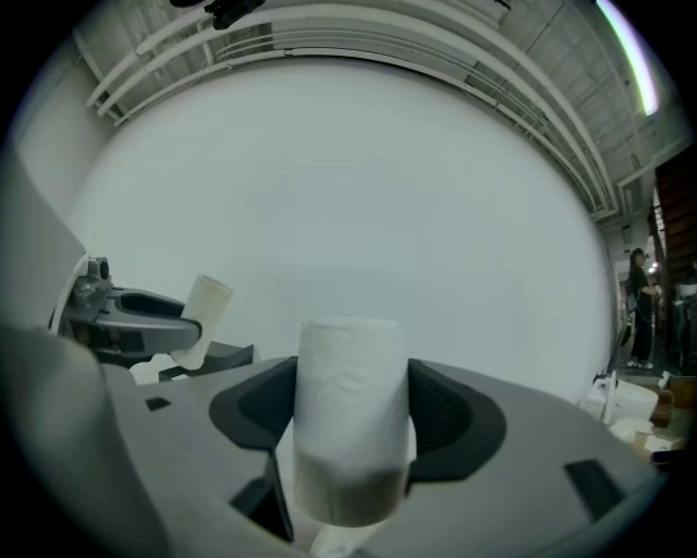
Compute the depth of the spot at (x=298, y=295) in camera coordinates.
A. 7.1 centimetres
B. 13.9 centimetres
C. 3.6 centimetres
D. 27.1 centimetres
D. 27.1 centimetres
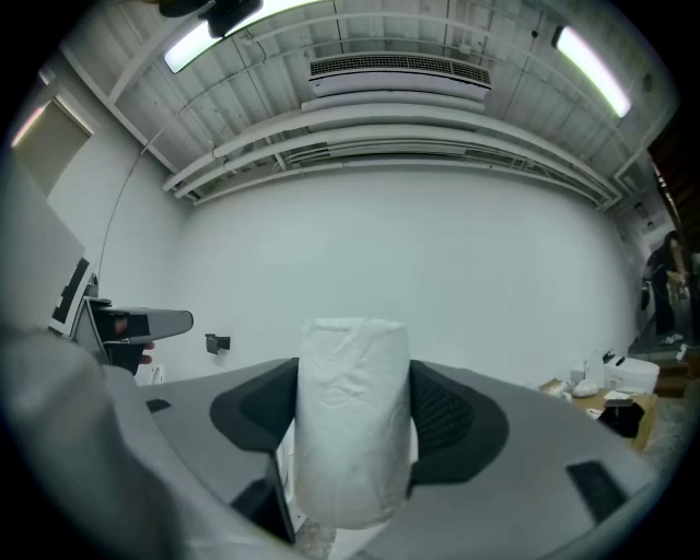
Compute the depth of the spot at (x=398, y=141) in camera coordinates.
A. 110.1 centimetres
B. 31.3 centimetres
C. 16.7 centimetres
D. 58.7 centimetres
A. 110.1 centimetres
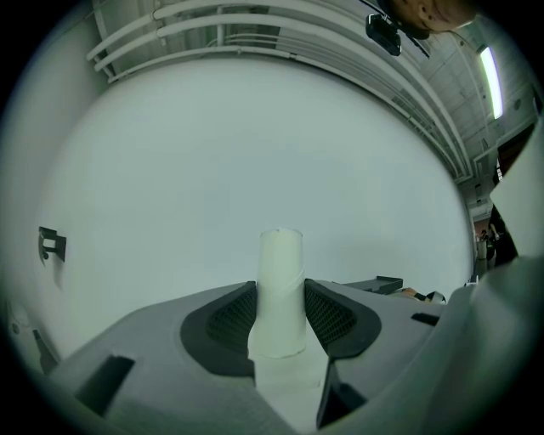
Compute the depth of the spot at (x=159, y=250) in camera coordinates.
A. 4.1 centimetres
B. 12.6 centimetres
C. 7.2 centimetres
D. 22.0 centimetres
D. 22.0 centimetres
